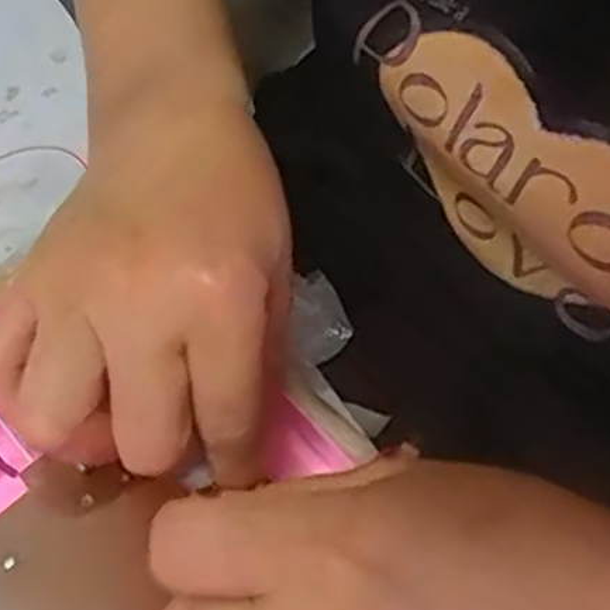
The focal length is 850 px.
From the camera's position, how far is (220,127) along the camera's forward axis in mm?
264

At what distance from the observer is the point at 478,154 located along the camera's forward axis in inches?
10.11

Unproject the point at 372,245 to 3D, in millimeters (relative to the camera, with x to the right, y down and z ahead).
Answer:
(35, -33, 456)

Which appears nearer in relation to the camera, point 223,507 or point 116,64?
point 223,507

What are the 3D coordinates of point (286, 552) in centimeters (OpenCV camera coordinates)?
(-0.5, 5.6, 20.8)

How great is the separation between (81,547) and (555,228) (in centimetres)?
17.0

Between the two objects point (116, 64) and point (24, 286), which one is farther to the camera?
point (116, 64)

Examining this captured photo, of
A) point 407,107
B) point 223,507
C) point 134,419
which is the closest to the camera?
point 223,507

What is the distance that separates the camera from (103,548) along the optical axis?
0.885 feet

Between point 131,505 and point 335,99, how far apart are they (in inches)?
9.84

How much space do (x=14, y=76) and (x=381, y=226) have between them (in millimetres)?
206

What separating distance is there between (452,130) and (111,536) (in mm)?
163

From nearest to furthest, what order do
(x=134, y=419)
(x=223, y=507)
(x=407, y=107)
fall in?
1. (x=223, y=507)
2. (x=134, y=419)
3. (x=407, y=107)

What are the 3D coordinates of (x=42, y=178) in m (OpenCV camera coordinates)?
(-0.122, -0.059, 0.380)

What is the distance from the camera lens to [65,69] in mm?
412

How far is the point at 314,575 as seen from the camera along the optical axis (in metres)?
0.20

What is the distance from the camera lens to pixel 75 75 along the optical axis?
0.41 m

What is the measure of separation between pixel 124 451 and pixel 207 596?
0.163 ft

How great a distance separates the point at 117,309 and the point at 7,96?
0.22m

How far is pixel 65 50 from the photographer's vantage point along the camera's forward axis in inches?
16.47

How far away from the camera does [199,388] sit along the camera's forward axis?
0.25 m

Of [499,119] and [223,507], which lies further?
[499,119]

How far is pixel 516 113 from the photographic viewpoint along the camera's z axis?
0.795 ft
